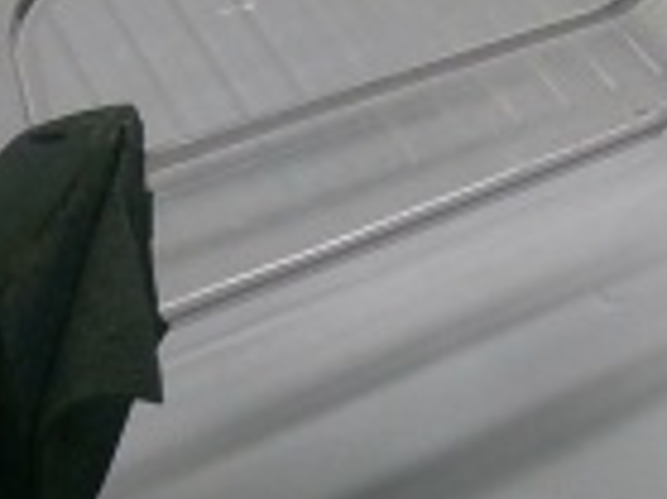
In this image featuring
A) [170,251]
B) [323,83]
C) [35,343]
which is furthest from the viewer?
[323,83]

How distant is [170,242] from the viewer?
16.1cm

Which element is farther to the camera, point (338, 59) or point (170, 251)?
point (338, 59)

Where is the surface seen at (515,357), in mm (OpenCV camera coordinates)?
(28, 16, 156)

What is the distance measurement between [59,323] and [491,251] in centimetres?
9.7

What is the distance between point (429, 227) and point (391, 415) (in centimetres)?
3.4

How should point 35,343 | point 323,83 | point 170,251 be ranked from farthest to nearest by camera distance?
point 323,83 > point 170,251 > point 35,343

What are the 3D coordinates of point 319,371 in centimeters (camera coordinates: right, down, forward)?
(-0.2, 1.8, 15.3)

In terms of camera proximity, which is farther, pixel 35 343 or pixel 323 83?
pixel 323 83

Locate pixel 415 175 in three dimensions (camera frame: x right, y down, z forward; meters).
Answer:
(0.014, -0.012, 0.173)

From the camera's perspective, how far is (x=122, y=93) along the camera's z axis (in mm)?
178

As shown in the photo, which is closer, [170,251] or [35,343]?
[35,343]

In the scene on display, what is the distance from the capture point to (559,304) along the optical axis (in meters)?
0.163

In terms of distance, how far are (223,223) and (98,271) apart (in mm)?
75

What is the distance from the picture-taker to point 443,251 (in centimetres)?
16.6

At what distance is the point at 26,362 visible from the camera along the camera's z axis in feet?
0.251

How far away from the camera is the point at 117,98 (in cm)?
17.7

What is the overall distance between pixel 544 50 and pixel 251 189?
64mm

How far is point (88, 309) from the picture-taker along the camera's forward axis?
8.7 centimetres

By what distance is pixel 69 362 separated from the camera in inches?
3.27

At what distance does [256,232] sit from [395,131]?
32 millimetres

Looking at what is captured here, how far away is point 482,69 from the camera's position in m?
0.188
